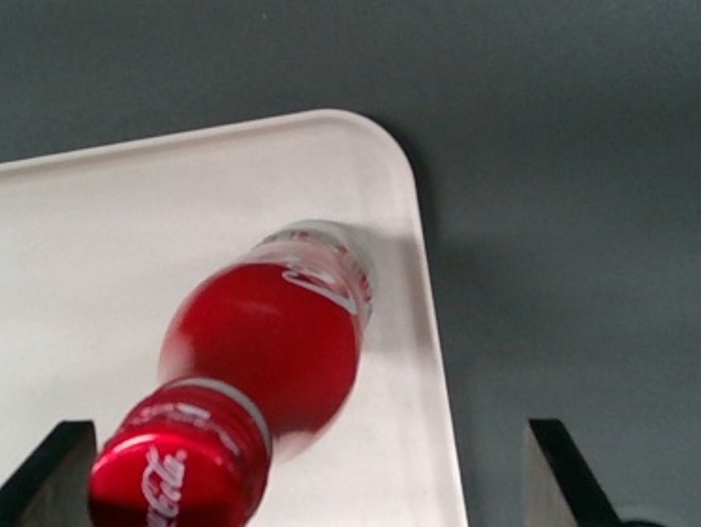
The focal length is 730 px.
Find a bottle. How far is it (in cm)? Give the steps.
Position in the image: (262, 345)
Endpoints: (166, 339), (301, 447)
Span in the image = sqrt((301 - 166)^2 + (447 - 339)^2) = 173 px
Physical span ≈ 4.0 cm
Distance = focal length * physical span / span in the image = 730 * 4.0 / 173 = 16.9 cm
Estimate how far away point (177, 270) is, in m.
0.30
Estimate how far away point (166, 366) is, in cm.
16.5
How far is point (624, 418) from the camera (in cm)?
29.2
